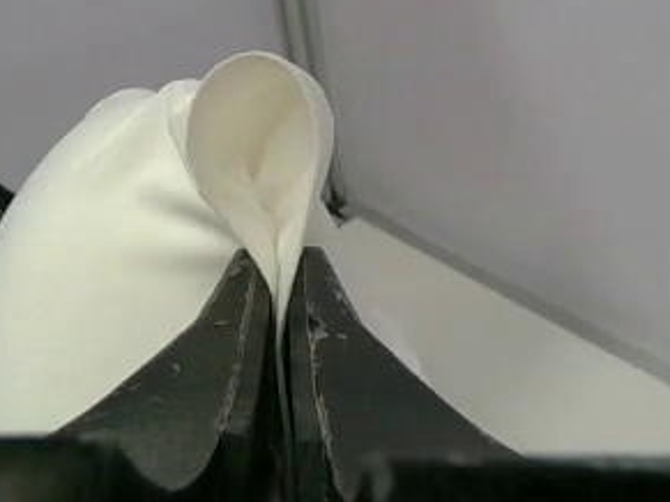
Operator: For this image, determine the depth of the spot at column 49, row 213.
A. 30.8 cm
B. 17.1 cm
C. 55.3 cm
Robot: B
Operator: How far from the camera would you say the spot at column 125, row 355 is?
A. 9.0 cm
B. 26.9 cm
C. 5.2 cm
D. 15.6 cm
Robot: D
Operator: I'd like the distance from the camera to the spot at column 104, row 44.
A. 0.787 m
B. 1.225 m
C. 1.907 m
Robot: A
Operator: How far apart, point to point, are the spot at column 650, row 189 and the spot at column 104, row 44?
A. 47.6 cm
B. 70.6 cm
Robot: A
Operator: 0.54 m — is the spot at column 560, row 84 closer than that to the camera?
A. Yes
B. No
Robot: B
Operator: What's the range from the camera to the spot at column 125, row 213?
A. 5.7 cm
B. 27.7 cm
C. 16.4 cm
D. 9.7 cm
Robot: C
